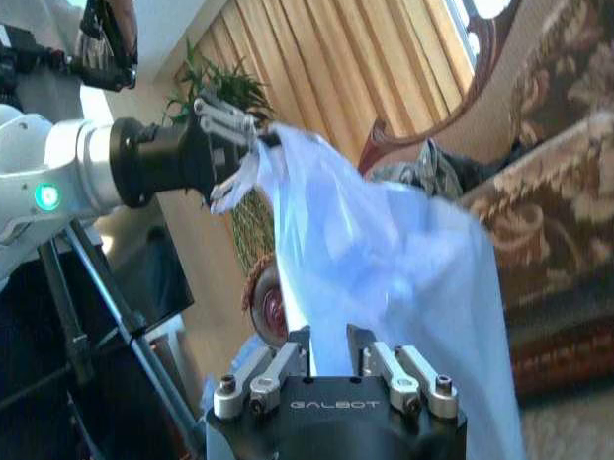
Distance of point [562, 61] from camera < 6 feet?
Yes.
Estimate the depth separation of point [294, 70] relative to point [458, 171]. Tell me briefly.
The extra depth of point [294, 70] over point [458, 171] is 4.3 feet.
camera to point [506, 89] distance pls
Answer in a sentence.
Seen from the camera, point [506, 89] lies at a depth of 4.7 feet.
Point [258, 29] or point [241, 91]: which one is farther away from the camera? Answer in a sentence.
Comparing point [258, 29] with point [241, 91], the object at greater depth is point [258, 29].
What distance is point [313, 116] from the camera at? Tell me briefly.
The depth at point [313, 116] is 8.6 feet.
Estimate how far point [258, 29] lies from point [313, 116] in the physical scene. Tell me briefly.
The 3D distance between point [313, 116] and point [258, 29] comes to 2.5 feet.
